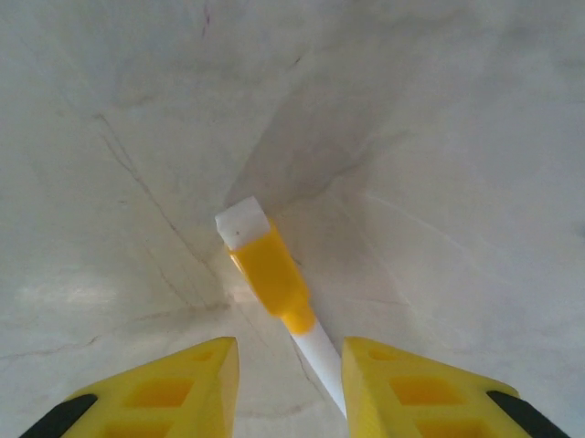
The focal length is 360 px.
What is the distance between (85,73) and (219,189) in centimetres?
3.6

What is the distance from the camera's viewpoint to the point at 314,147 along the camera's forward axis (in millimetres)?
90

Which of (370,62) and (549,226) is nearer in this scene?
(370,62)

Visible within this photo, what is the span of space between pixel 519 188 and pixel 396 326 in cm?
6.1

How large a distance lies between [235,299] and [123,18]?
2.82 inches

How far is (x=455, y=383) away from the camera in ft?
0.216

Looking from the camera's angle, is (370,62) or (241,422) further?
(241,422)

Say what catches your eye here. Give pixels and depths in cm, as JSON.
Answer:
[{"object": "yellow cap", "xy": [272, 278], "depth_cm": 9.0}, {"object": "slim white pen", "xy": [321, 351], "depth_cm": 11.1}]

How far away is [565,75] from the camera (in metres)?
0.104

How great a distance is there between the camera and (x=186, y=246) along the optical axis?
9.1 cm

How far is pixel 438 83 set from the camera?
0.093 m

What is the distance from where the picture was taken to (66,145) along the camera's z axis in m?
0.074

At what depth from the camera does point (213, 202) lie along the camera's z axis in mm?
88

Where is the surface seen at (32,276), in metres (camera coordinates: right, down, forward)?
(-0.059, 0.013, 0.083)

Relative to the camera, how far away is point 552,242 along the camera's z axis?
0.432 feet

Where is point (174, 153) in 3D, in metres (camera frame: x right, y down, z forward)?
(-0.026, -0.015, 0.081)

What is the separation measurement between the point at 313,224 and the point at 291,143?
0.024 meters

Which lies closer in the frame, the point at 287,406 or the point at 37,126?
the point at 37,126
